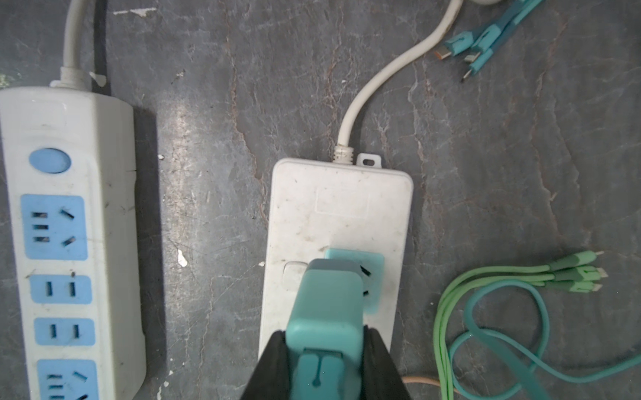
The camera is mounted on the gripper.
[request] Distance of the spot at pixel <369, 363> from the lens? Tell me briefly.
[reply] About 71 mm from the camera.
[request] What's the depth to the spot at pixel <296, 9>? Tell me briefly.
[reply] Close to 152 mm.
[request] Could you estimate how far the spot at pixel <422, 377> is from the camera? Tell me briefly.
[reply] 182 mm or so.
[request] Camera-to-spot at pixel <466, 156> range? Tell me briefly.
[reply] 165 mm, roughly.
[request] How much distance separates the camera from the spot at pixel <399, 338>? Tell me briefly.
[reply] 179 mm, roughly.
[request] please estimate depth for the spot at pixel <35, 299>
Tell me briefly.
[reply] Roughly 142 mm from the viewpoint.
